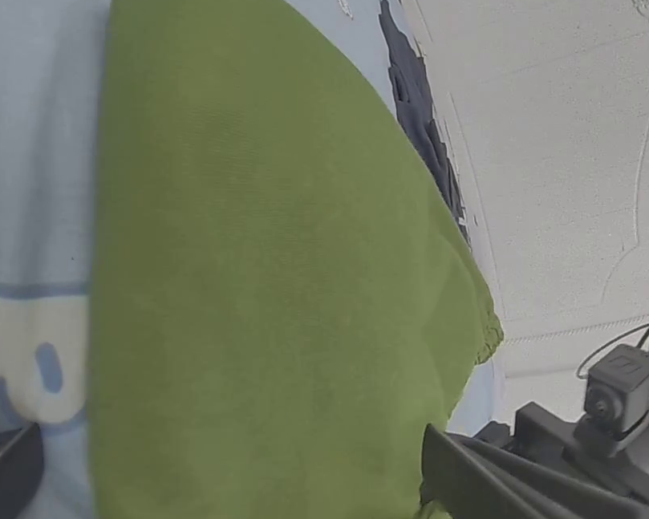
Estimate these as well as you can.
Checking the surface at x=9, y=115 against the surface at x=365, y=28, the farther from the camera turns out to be the surface at x=365, y=28.
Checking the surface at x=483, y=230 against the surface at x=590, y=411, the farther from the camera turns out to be the surface at x=483, y=230.
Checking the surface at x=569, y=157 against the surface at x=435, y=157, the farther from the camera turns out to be the surface at x=569, y=157.
